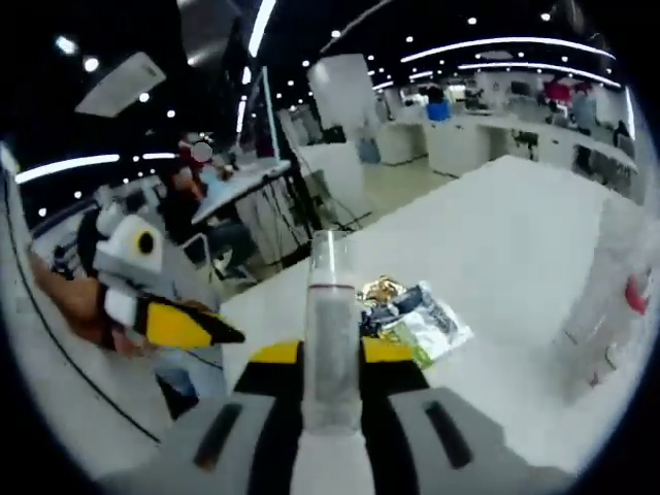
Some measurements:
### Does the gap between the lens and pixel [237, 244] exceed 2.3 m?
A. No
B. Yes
A. No

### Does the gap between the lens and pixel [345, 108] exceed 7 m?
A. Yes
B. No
B. No

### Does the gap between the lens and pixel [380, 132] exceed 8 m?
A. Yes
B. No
B. No

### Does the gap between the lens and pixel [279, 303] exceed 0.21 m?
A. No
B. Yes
B. Yes

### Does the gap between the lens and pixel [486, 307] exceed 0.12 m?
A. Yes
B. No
A. Yes

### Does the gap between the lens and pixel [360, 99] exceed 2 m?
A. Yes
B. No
A. Yes

